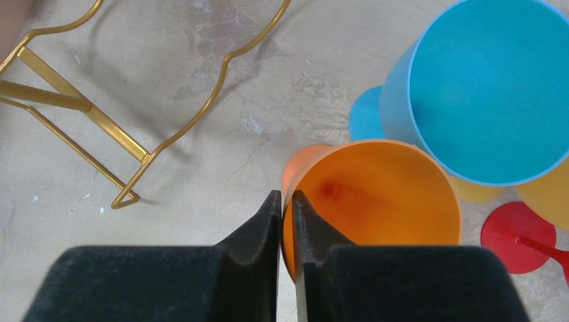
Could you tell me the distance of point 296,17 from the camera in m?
0.287

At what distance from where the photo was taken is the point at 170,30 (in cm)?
29.0

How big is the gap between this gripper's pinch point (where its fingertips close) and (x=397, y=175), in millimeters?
59

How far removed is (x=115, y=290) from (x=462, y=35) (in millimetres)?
190

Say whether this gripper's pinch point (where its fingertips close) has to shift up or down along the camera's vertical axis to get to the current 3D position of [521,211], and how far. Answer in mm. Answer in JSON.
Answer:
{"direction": "down", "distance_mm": 31}

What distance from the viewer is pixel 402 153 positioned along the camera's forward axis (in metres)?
0.133

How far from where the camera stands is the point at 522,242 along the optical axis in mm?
287

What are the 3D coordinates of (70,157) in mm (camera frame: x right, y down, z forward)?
(-227, -9, 299)

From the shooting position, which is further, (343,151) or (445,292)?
(343,151)

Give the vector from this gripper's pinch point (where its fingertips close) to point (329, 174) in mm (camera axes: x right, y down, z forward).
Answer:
(26, -9, 36)

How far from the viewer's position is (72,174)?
0.983 feet

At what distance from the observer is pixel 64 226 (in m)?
0.303

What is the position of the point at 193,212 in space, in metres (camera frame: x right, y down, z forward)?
(-0.099, 0.048, 0.300)

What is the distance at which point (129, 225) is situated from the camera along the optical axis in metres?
0.301

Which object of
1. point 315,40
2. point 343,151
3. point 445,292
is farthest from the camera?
point 315,40

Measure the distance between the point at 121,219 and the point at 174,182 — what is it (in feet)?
0.225

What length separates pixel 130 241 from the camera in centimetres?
30.2

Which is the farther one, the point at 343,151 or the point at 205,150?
the point at 205,150

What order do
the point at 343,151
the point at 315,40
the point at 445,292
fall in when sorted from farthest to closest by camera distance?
the point at 315,40 → the point at 343,151 → the point at 445,292

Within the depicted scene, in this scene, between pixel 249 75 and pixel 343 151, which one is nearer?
pixel 343 151

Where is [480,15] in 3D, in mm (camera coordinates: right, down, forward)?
(93, -73, 140)

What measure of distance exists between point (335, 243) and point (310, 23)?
0.861ft

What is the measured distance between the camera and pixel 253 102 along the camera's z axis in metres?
0.293

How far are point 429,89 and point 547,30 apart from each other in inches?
3.07

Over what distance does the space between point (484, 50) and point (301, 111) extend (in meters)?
0.164

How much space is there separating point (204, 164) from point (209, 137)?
27mm

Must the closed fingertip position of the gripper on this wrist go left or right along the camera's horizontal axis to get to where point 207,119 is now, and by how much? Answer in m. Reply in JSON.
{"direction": "left", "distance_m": 0.081}
